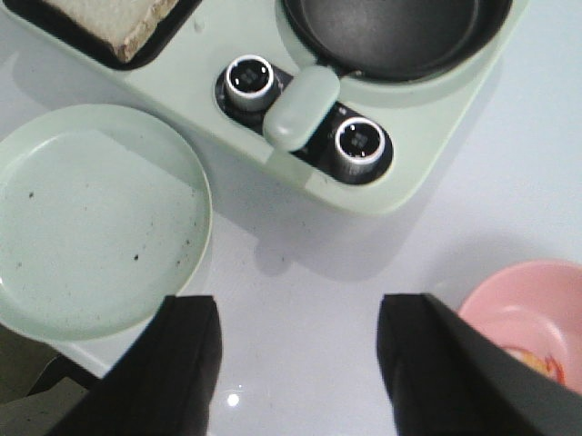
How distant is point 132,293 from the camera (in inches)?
13.20

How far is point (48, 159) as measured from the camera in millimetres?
360

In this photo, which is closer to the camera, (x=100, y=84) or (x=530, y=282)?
(x=530, y=282)

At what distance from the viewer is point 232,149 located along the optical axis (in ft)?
1.024

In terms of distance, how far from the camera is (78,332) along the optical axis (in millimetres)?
325

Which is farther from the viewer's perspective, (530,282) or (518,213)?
(518,213)

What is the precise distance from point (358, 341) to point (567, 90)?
0.915 ft

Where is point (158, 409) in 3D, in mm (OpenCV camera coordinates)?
(-21, 33, 74)

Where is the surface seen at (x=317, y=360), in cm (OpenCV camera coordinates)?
(2.2, 11.3, 33.1)

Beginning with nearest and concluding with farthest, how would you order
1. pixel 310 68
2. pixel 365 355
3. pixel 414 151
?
pixel 310 68
pixel 414 151
pixel 365 355

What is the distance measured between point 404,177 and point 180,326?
0.235 metres

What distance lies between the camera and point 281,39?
32.7cm

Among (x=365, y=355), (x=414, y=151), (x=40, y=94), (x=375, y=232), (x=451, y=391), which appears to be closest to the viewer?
(x=451, y=391)

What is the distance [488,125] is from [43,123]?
360mm

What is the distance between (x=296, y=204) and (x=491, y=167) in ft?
0.536

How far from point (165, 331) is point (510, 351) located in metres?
0.299

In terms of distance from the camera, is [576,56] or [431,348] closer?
[431,348]

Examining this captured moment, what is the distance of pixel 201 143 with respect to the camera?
368mm

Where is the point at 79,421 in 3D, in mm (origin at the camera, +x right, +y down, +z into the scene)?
(-33, 34, 72)

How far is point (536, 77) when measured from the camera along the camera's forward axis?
0.389 metres

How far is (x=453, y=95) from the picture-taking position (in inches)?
12.48

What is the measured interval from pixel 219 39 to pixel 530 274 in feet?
0.879

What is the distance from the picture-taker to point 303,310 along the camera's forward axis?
1.112ft
